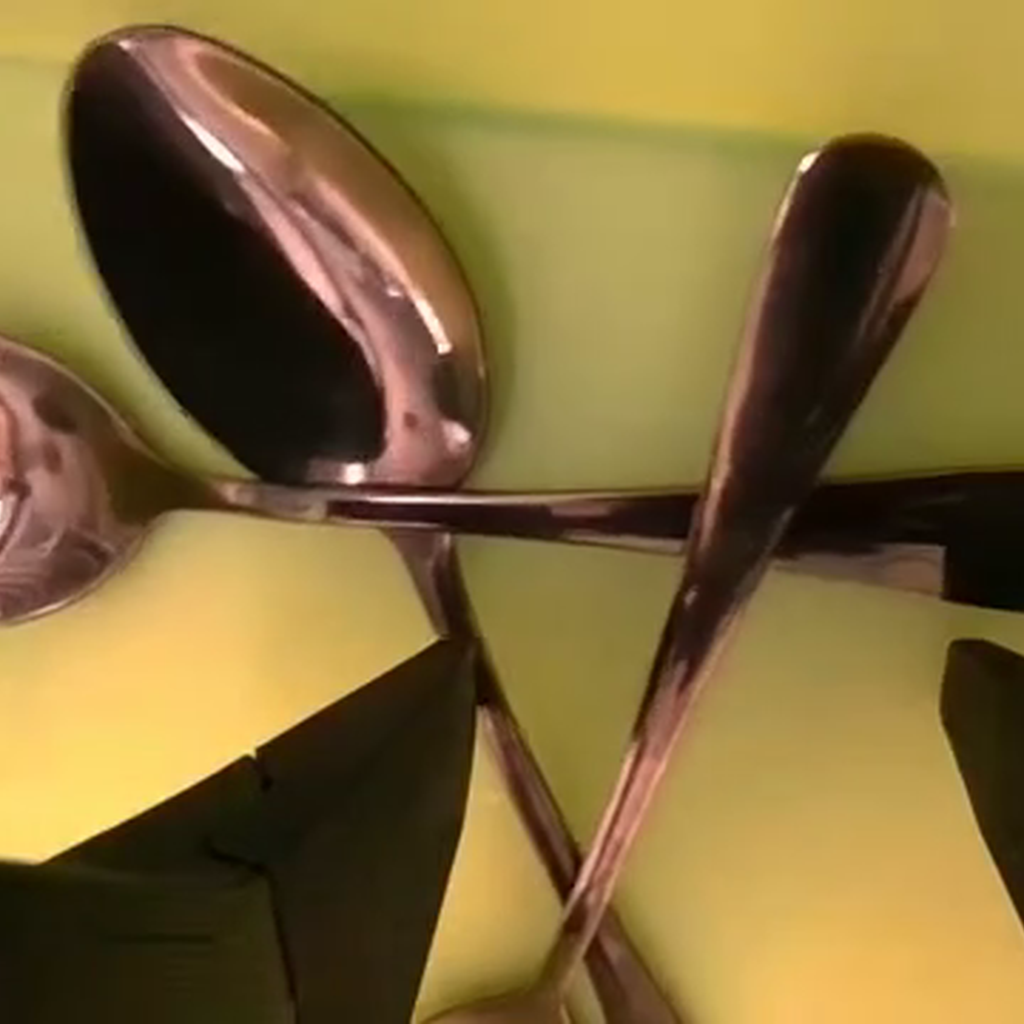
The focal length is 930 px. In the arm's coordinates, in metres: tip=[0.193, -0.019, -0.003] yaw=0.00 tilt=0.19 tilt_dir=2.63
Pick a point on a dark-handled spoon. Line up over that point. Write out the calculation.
Dark-handled spoon: pixel (863, 217)
Where the gripper would land: (715, 681)
Offset right in the picture ≈ 0.013 m
Offset up in the picture ≈ 0.052 m
Picture right, in the arm's axes = (cos(yaw), sin(yaw)) = (cos(0.00), sin(0.00)) = (1.000, 0.000)
Picture up, in the arm's axes = (-sin(yaw), cos(yaw)) = (0.000, 1.000)
Move = offset right × picture right + offset up × picture up = 0.013 × (1.000, 0.000) + 0.052 × (0.000, 1.000) = (0.013, 0.052) m
New position = tip + move = (0.193, -0.019) + (0.013, 0.052) = (0.206, 0.033) m
Distance to move = √(0.013² + 0.052²) = 0.054 m
Lined up already (within 0.02 m)? 0.054 ≥ 0.02, so no
